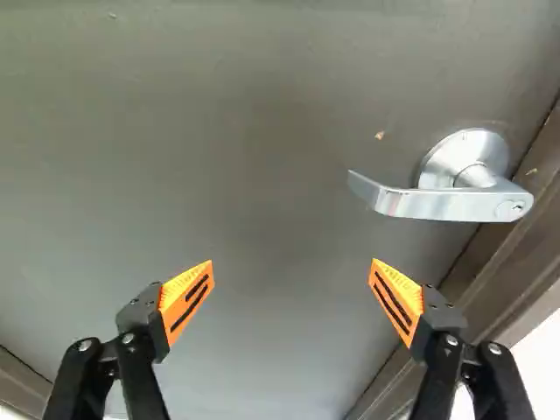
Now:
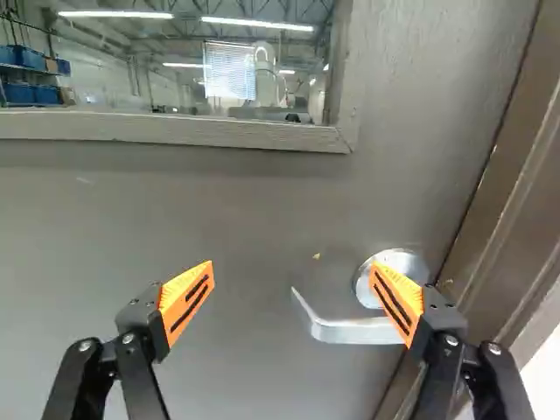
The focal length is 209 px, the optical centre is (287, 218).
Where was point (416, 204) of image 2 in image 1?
[510, 63]
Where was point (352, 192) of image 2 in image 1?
[436, 38]
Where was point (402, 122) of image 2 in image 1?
out of view
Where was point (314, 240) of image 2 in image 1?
[378, 110]
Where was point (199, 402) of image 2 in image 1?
[235, 307]
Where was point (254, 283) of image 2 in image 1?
[301, 170]
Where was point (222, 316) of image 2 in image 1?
[264, 210]
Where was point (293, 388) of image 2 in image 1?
[328, 299]
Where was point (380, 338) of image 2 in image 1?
[456, 213]
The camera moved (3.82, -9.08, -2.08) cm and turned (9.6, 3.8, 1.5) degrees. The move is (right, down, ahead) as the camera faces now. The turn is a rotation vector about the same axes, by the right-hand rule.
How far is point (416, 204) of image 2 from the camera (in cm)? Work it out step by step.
Same point in image 1: (510, 63)
Lens distortion: too large to triangulate
Depth by eye ≈ 22.0 cm
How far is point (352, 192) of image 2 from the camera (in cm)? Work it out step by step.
Same point in image 1: (436, 38)
Lens distortion: small
Without the rotation = (436, 38) rotated by (-9.6, -3.8, -1.5) degrees = (397, 94)
Parallax in y = 94 − 192 = -98 px
Pixels from centre = 94 − 218 = -124 px
Depth = (focal length × move down − pixels from centre × move ahead) / parallax = (209 × (-9.08) − (-124) × (-2.08)) / (-98) = (-1897.72 − 257.92) / (-98) = -2155.64 / (-98) = 22.0 cm
